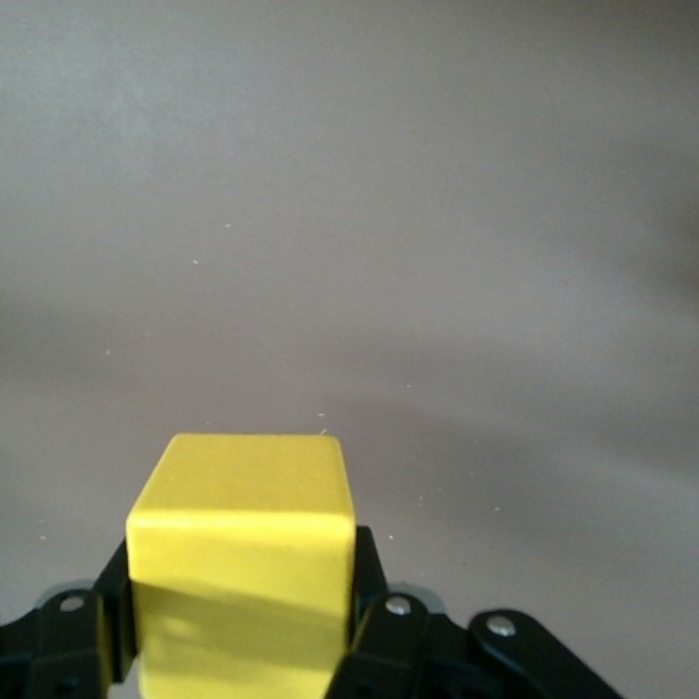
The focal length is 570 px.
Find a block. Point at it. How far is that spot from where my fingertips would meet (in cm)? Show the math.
Where the fingertips would meet: pixel (254, 557), depth ≈ 16.4 cm
Block: pixel (241, 523), depth ≈ 12.3 cm
Forward = object depth − fingertip depth = 12.3 − 16.4 = -4.1 cm
Right of the fingertips ≈ 0.0 cm
Down from the fingertips ≈ -2.2 cm
Straight-line distance = √(forward² + right² + down²) = √((-4.1)² + 0.0² + (-2.2)²) = 4.7 cm
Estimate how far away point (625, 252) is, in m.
0.37
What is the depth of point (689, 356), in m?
0.38
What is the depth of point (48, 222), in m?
0.39
